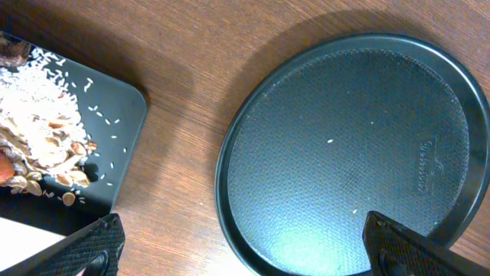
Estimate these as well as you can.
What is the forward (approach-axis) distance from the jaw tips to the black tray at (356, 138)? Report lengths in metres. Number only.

0.218

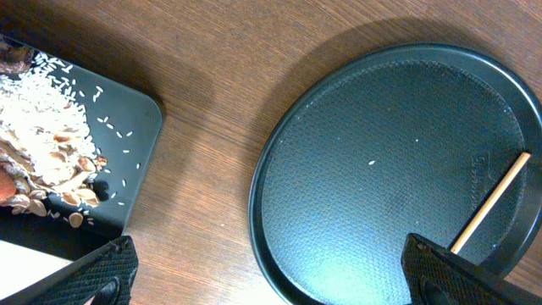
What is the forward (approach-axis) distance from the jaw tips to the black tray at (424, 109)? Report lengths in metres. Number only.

0.230

